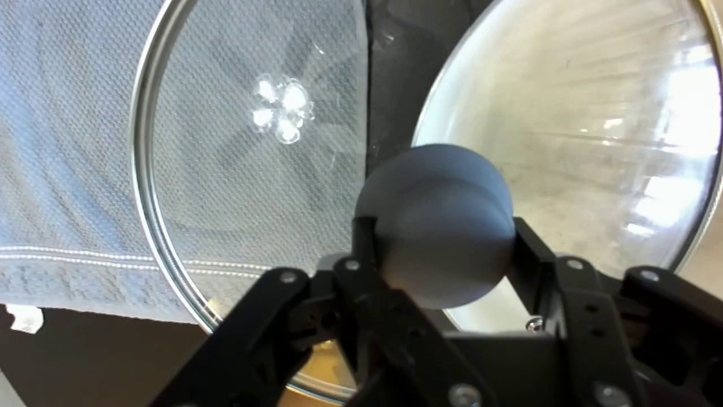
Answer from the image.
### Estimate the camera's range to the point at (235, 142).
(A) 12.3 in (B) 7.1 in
A

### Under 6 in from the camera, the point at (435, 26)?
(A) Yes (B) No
B

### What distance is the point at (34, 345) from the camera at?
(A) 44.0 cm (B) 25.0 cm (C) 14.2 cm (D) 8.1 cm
A

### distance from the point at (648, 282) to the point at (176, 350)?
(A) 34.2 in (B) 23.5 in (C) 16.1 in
C

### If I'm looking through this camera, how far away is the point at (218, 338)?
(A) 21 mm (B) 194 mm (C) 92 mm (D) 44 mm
C

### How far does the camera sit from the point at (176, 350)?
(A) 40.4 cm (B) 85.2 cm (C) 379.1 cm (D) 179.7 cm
A

